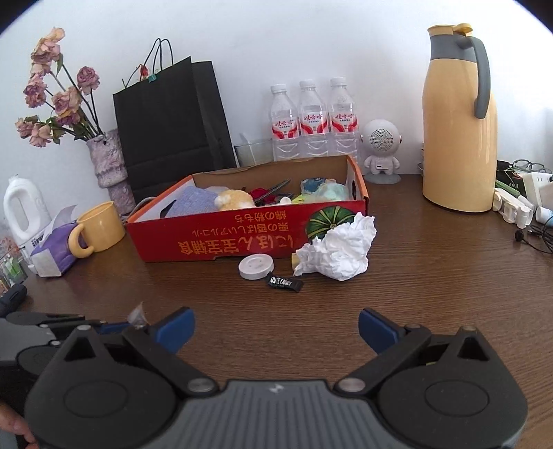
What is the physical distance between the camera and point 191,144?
48.3 centimetres

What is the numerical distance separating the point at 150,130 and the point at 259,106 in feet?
0.834

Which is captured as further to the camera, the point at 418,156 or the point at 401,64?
the point at 418,156

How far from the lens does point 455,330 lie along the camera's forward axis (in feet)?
0.572

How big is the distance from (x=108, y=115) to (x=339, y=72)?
661mm

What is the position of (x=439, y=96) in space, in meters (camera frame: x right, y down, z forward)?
(0.246, -0.233, 0.282)

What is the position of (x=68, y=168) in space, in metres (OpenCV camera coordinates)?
(-0.780, -0.302, 0.687)

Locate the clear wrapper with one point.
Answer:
[137, 315]

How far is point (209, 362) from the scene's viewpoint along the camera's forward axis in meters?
0.197

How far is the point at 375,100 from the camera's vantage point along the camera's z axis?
46.6 centimetres

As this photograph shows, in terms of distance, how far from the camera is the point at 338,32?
39.6 centimetres

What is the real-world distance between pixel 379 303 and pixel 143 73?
0.660m

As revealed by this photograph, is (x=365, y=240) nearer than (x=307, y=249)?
Yes

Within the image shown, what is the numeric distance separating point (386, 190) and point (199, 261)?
0.357 metres

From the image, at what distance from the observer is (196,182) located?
516 millimetres

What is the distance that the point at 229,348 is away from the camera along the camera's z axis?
0.681 feet

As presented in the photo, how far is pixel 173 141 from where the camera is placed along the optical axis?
489 millimetres

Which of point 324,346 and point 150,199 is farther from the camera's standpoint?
point 150,199
